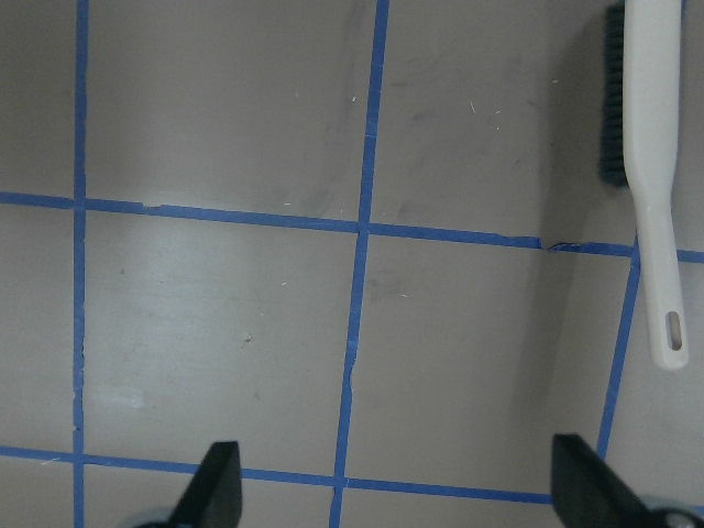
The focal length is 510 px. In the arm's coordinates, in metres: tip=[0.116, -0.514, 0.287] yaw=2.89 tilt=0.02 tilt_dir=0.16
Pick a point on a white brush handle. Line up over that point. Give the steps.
White brush handle: pixel (653, 21)
Where the gripper would land: (375, 296)
Gap right in the image ~ 0.199 m
Gap up in the image ~ 0.208 m
Image right, in the arm's axes = (cos(yaw), sin(yaw)) = (cos(2.89), sin(2.89)) = (-0.969, 0.249)
Image up, in the arm's axes = (-sin(yaw), cos(yaw)) = (-0.249, -0.969)
Move = gap right * image right + gap up * image up = 0.199 * (-0.969, 0.249) + 0.208 * (-0.249, -0.969) = (-0.245, -0.152) m
Goal = tip + move = (0.116, -0.514) + (-0.245, -0.152) = (-0.129, -0.666) m
Length of the move = sqrt((-0.245)**2 + (-0.152)**2) = 0.288 m
Lined up before moving (within 0.02 m)? 0.288 >= 0.02, so no
